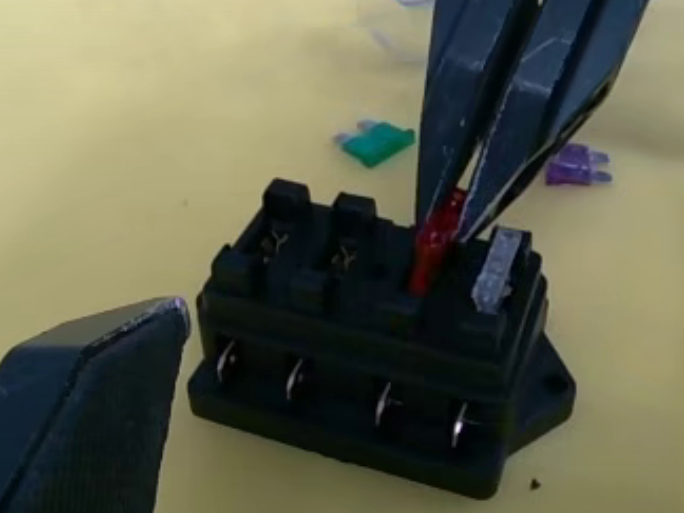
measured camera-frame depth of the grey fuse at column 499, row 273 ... 0.146 m.
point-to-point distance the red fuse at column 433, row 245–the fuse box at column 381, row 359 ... 0.023 m.
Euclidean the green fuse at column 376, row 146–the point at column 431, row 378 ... 0.105 m.
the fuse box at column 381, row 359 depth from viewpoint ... 0.151 m.
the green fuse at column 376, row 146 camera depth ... 0.238 m.
